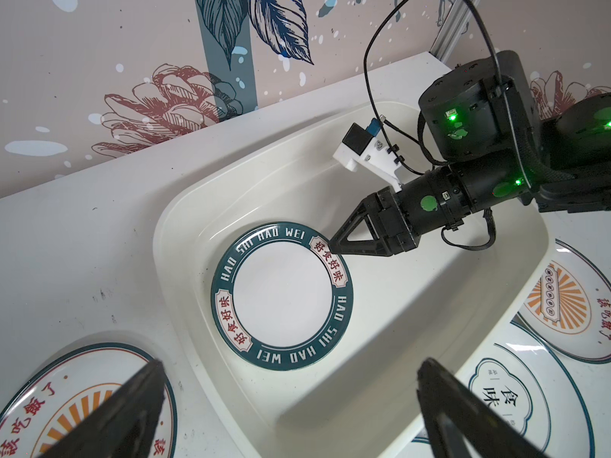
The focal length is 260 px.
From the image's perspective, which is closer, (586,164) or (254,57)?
(586,164)

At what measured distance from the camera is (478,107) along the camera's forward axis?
209mm

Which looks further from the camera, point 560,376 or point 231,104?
point 231,104

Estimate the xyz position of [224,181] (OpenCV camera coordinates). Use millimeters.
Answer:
(-108, -59, 334)

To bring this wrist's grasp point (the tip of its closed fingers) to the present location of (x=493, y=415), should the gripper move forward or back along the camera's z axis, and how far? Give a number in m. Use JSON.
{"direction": "back", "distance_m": 0.023}

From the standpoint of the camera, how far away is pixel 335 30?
0.521 m

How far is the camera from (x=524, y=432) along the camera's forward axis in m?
0.324

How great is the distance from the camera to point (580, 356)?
38.0 cm

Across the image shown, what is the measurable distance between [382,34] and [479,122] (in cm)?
51.7

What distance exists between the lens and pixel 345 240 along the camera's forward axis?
32.7 centimetres

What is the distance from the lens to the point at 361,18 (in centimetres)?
53.8

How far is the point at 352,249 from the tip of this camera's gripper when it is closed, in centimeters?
23.5

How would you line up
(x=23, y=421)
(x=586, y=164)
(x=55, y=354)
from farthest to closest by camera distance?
1. (x=55, y=354)
2. (x=23, y=421)
3. (x=586, y=164)

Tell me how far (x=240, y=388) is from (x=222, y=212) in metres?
0.212

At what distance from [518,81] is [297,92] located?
45.2cm

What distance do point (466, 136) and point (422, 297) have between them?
0.754 ft

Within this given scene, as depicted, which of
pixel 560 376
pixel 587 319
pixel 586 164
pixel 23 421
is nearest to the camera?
pixel 586 164

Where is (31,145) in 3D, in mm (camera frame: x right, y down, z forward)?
(-400, -114, 349)

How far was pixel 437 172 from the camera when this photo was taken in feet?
0.889

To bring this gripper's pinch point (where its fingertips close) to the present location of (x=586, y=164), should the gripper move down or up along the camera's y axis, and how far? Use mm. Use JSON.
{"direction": "up", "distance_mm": 95}

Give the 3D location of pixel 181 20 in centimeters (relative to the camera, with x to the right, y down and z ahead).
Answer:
(-18.0, -28.2, 35.6)

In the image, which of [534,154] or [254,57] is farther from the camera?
[254,57]

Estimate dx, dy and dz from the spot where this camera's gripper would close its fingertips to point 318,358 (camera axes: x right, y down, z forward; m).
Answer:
(0.021, 0.097, 0.221)

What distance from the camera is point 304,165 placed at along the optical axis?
42.7cm

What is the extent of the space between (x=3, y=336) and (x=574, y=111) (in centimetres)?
61.8

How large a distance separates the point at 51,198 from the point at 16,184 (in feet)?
0.196

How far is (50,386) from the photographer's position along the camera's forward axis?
0.265 metres
